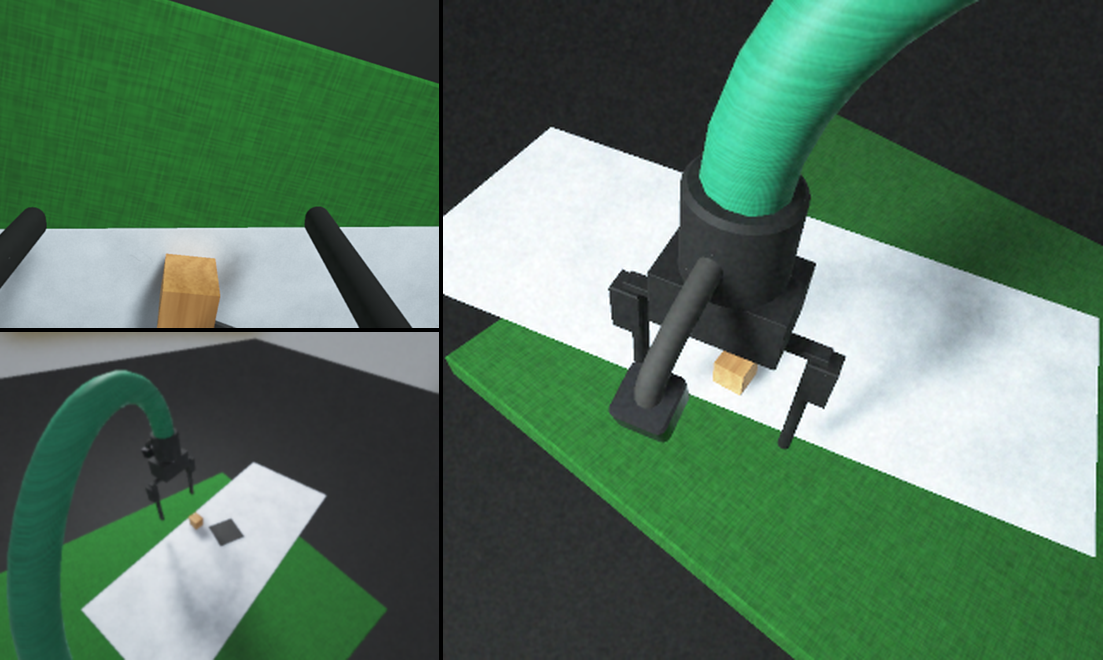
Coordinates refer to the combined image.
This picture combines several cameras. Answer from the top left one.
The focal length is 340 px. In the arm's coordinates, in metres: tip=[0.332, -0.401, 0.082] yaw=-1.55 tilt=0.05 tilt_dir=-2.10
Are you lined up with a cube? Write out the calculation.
Cube: at (188, 292)
Going straight down, the gripper lands at: (178, 179)
Error right in the image ≈ 0.005 m
Error up in the image ≈ -0.048 m
Image right, in the arm's axes = (cos(yaw), sin(yaw)) = (cos(-1.55), sin(-1.55)) = (0.021, -1.000)
Image up, in the arm's axes = (-sin(yaw), cos(yaw)) = (1.000, 0.021)
Move = error right × image right + error up × image up = 0.005 × (0.021, -1.000) + (-0.048) × (1.000, 0.021) = (-0.048, -0.006) m
New position = tip + move = (0.332, -0.401) + (-0.048, -0.006) = (0.284, -0.407) m
Length of the move = √((-0.048)² + (-0.006)²) = 0.048 m
Lined up (within 0.02 m)? 0.048 ≥ 0.02, so no
